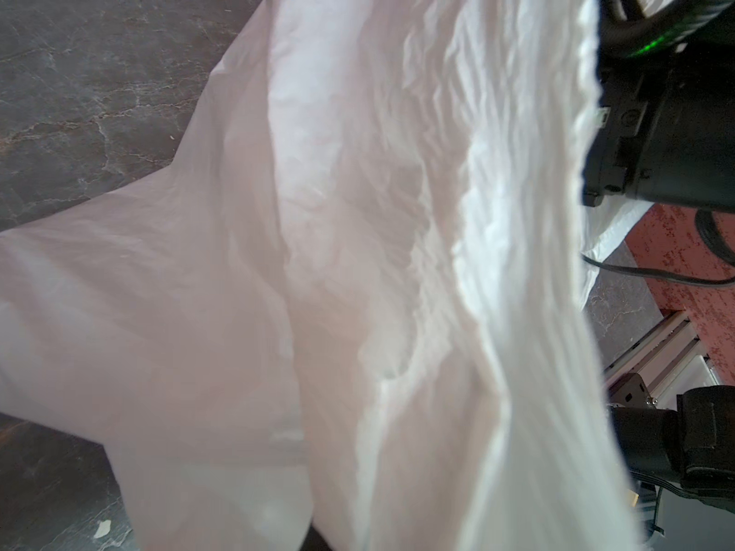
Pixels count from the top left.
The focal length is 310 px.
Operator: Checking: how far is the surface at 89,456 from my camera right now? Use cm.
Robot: Looks like 18.1 cm.
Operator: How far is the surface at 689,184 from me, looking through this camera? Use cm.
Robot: About 11.2 cm.
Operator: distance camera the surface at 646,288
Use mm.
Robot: 514 mm, roughly.
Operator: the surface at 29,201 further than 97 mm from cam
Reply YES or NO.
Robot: YES
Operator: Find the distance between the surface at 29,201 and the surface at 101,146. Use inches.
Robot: 2.3 in
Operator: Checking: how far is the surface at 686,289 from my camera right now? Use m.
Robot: Maybe 0.533 m.
